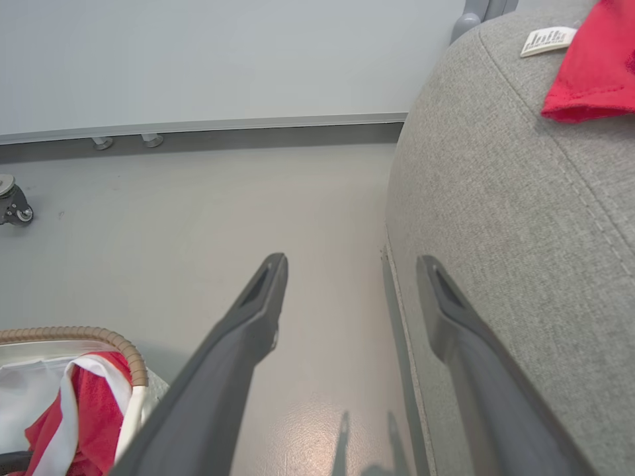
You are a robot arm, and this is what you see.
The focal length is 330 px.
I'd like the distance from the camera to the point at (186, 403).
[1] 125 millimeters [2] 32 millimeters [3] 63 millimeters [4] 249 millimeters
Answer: 3
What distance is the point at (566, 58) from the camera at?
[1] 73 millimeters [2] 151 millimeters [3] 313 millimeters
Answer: 2
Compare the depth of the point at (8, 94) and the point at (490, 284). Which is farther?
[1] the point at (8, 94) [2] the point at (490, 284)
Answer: 1
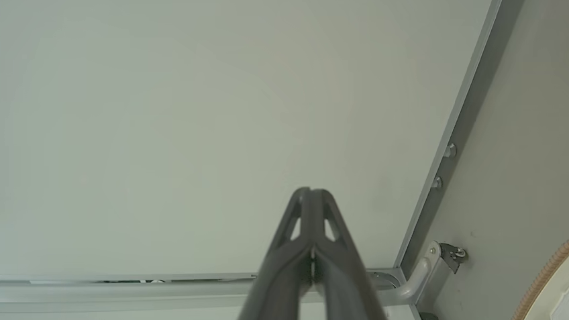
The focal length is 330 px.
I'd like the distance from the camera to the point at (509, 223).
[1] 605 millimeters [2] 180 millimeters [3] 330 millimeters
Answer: 1
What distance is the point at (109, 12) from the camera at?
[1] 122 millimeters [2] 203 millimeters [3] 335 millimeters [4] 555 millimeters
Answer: 4
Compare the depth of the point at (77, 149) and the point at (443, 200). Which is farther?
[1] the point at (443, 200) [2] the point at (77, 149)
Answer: 1
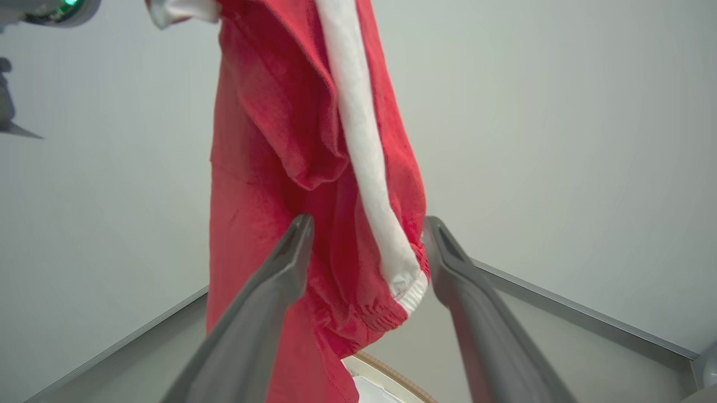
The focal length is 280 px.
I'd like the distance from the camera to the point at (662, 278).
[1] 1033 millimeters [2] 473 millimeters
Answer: 2
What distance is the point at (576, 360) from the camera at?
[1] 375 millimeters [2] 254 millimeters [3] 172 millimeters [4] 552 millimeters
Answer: 4
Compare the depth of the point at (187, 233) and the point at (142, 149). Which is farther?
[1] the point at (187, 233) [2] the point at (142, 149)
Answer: 1
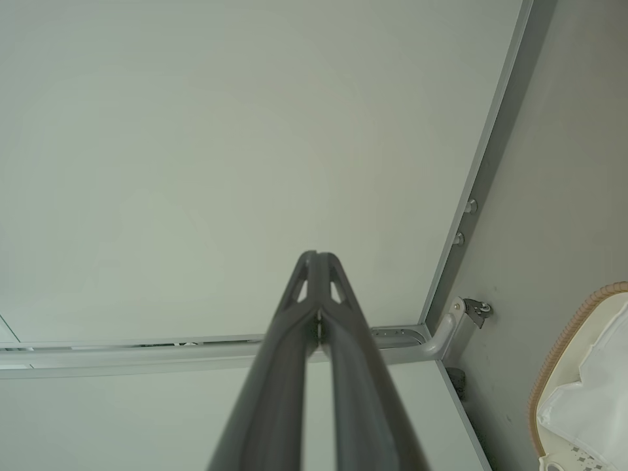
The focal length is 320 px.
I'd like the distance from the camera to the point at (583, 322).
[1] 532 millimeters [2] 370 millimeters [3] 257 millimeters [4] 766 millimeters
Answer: 2
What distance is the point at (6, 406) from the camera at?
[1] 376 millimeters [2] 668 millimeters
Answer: 2
